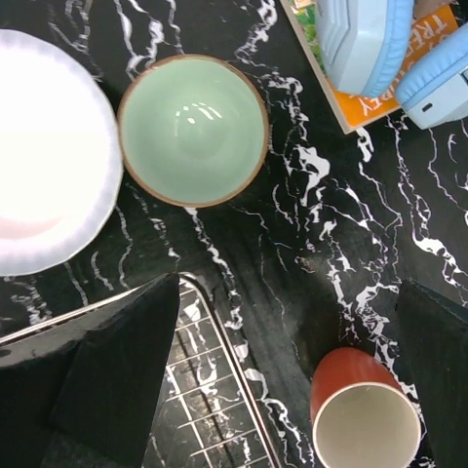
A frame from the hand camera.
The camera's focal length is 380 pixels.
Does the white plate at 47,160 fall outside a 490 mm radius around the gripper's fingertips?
Nope.
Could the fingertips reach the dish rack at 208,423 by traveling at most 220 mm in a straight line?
Nope.
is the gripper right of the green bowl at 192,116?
Yep.
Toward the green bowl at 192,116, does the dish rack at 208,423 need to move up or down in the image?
Up.
